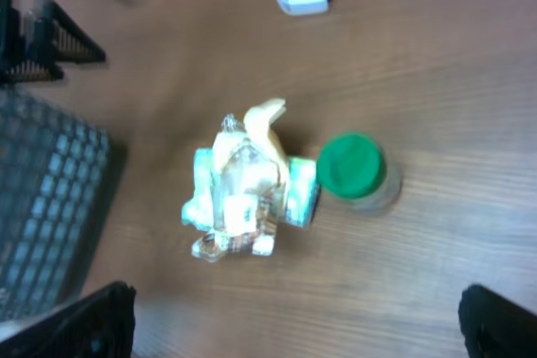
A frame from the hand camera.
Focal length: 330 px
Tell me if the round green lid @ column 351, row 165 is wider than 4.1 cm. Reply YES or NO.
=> YES
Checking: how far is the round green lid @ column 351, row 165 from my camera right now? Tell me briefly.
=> The distance from the camera to the round green lid @ column 351, row 165 is 31.3 cm.
